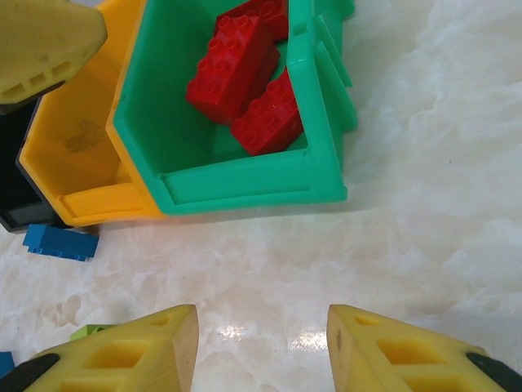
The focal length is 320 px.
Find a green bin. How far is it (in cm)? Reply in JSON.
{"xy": [201, 147], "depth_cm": 23.3}
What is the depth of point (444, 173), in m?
0.16
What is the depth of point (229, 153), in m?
0.24
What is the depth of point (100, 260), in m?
0.29
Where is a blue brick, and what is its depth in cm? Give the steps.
Position in the image: (44, 240)
Endpoints: (57, 256), (63, 229)
Span in pixels = sqrt((63 - 57)**2 + (256 - 229)**2) = 28 px
Real span ~ 2.4 cm
Depth = focal length * real span / span in pixels = 320 * 2.4 / 28 = 27.4 cm
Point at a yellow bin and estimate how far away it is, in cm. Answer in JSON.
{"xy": [82, 167], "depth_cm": 28.0}
